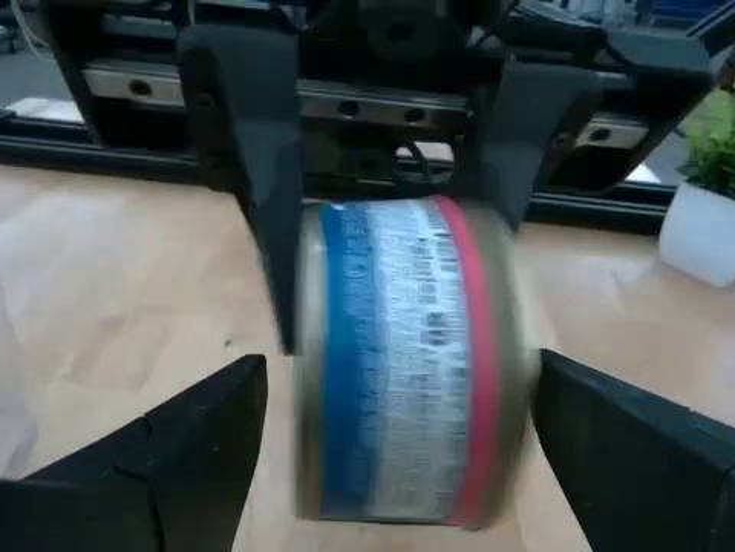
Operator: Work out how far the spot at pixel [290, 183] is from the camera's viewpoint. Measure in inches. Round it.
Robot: 5 in
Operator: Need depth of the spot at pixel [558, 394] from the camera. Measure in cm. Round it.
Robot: 9 cm
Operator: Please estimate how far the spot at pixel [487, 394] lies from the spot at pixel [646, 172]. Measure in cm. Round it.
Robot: 52 cm
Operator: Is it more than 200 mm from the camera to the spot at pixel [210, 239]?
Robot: yes
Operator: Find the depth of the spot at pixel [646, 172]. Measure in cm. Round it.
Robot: 52 cm
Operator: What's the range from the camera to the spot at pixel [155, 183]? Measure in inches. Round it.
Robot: 17 in
